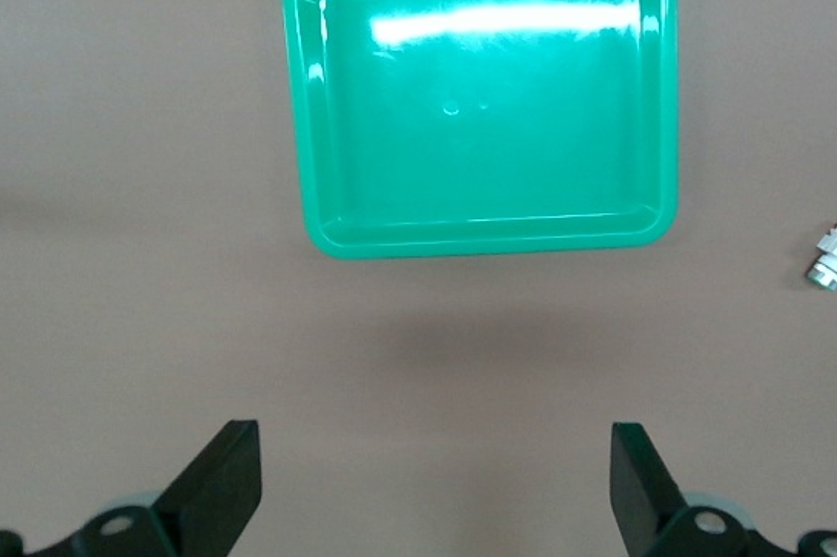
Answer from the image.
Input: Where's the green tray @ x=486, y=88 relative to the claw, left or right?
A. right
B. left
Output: A
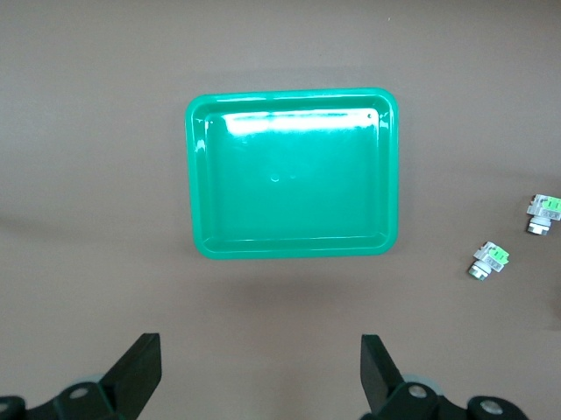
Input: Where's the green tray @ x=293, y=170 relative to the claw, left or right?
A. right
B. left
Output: A
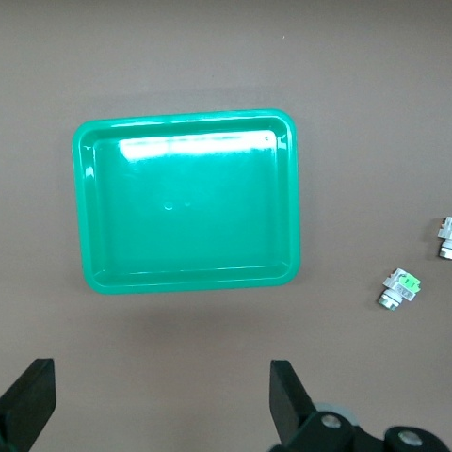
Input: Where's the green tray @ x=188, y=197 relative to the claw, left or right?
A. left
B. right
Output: B
